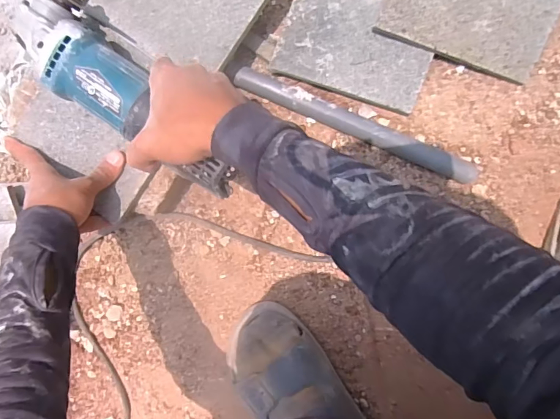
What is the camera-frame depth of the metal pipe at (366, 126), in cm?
44.3
